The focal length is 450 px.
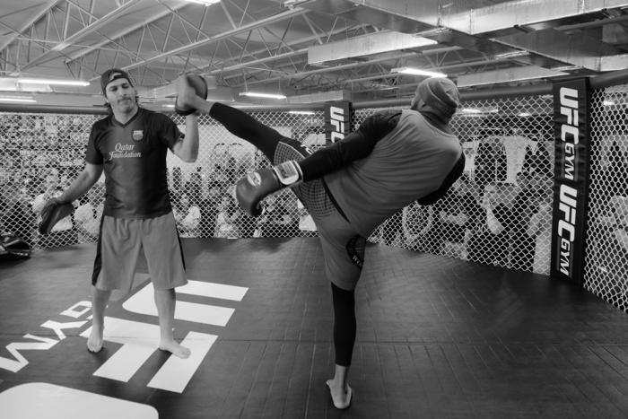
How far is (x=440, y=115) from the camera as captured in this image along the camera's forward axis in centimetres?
154

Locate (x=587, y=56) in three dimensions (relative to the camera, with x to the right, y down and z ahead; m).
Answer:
(5.37, -3.00, 8.75)

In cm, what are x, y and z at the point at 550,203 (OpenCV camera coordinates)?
(187, -5, 353)

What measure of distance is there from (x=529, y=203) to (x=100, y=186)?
3998 mm

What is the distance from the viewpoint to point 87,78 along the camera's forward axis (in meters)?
14.6

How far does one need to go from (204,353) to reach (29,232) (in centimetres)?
303

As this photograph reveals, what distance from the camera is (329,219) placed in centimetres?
166

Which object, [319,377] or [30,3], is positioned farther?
[30,3]

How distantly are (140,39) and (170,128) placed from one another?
10459 mm

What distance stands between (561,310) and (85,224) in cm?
431

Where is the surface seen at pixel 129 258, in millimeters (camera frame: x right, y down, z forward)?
(-879, 235, 2121)

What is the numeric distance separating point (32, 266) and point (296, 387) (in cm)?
291

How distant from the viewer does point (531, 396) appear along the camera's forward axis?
5.94 feet

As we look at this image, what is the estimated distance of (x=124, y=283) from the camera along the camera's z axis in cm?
213

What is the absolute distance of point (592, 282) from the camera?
3.10m

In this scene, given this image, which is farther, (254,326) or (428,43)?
(428,43)

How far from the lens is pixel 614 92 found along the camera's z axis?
2.85 m

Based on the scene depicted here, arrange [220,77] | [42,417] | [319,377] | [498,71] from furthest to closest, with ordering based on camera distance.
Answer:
[220,77] → [498,71] → [319,377] → [42,417]

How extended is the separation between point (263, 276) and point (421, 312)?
127cm

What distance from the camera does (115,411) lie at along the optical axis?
1698 millimetres

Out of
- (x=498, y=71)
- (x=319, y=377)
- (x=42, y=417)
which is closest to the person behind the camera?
(x=42, y=417)

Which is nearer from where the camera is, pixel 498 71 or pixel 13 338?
pixel 13 338

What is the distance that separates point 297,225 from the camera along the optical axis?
4832mm
